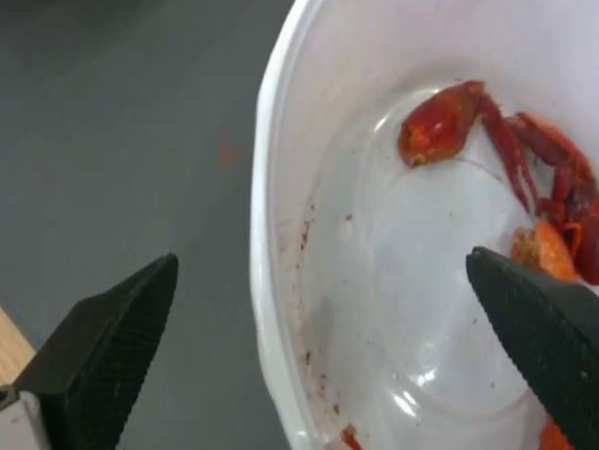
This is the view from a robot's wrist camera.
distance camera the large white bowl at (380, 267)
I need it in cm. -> 20.1 cm
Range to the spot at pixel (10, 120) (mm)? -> 198 mm
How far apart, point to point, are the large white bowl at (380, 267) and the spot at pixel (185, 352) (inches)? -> 4.3 in
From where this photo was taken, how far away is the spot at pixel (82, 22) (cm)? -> 21.7 cm
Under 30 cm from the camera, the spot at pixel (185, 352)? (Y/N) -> Y
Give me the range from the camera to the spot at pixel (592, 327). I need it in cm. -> 8.1 cm
